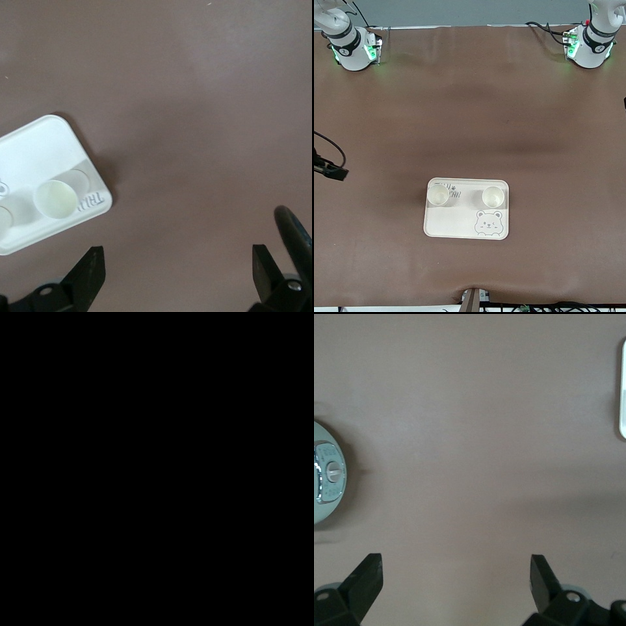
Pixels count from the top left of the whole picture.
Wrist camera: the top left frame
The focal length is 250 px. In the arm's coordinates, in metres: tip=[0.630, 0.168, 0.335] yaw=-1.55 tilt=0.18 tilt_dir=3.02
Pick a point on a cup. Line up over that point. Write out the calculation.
Cup: at (55, 198)
Where the gripper would land: (191, 137)
Gap right in the image ≈ -0.239 m
Gap up in the image ≈ -0.090 m
Image right, in the arm's axes = (cos(yaw), sin(yaw)) = (cos(-1.55), sin(-1.55)) = (0.021, -1.000)
Image up, in the arm's axes = (-sin(yaw), cos(yaw)) = (1.000, 0.021)
Move = gap right · image right + gap up · image up = -0.239 · (0.021, -1.000) + (-0.090) · (1.000, 0.021) = (-0.095, 0.237) m
Target = tip + move = (0.630, 0.168) + (-0.095, 0.237) = (0.535, 0.405) m
Length of the move = √((-0.095)² + 0.237²) = 0.255 m
Lined up before moving (within 0.02 m)? 0.255 ≥ 0.02, so no
